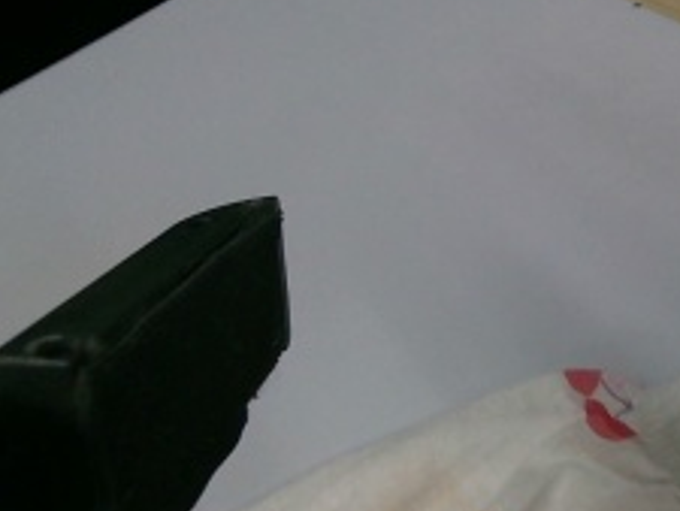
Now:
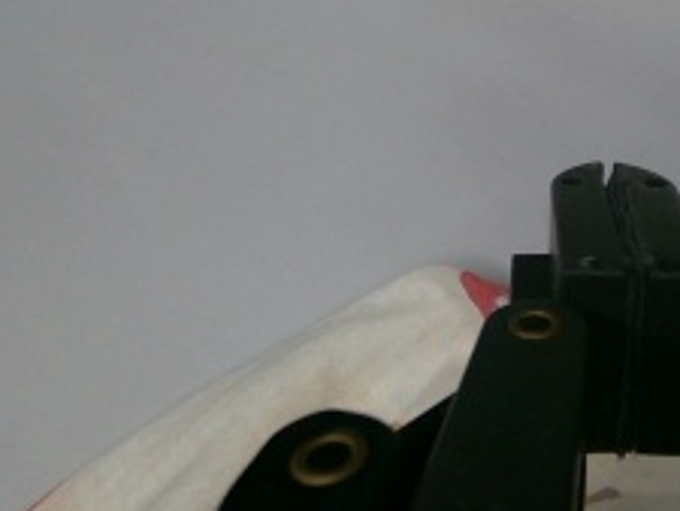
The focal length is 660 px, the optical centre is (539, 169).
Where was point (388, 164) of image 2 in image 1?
[488, 291]
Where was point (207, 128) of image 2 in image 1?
[342, 238]
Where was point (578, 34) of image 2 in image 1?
[653, 197]
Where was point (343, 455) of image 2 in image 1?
on the gripper
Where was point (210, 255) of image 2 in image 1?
[339, 349]
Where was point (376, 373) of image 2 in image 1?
[469, 472]
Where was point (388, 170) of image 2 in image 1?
[488, 297]
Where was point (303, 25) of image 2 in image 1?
[426, 158]
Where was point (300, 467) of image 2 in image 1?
on the gripper
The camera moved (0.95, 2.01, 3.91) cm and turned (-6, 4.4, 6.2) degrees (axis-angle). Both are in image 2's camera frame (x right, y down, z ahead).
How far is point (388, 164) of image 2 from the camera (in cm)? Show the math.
Match in image 1: (488, 291)
Lens distortion: small
Without the rotation = (488, 291) rotated by (6, -4.4, -6.2) degrees = (447, 229)
Shift in y = 229 - 164 = 65 px
Pixels from centre = 229 - 169 = 60 px
Depth = (focal length * move down - pixels from centre * move ahead) / shift = (660 * 2.01 - 60 * 3.91) / 65 = (1326.6 - 234.6) / 65 = 1092 / 65 = 16.8 cm
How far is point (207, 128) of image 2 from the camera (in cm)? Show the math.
Match in image 1: (342, 238)
Lens distortion: small
Without the rotation = (342, 238) rotated by (6, -4.4, -6.2) degrees = (292, 194)
Shift in x = 292 - 207 = 85 px
Pixels from centre = 292 - 539 = -247 px
Depth = (focal length * move right - pixels from centre * move ahead) / shift = (660 * 0.95 - (-247) * 3.91) / 85 = (627 - (-965.77)) / 85 = 1592.77 / 85 = 18.7 cm
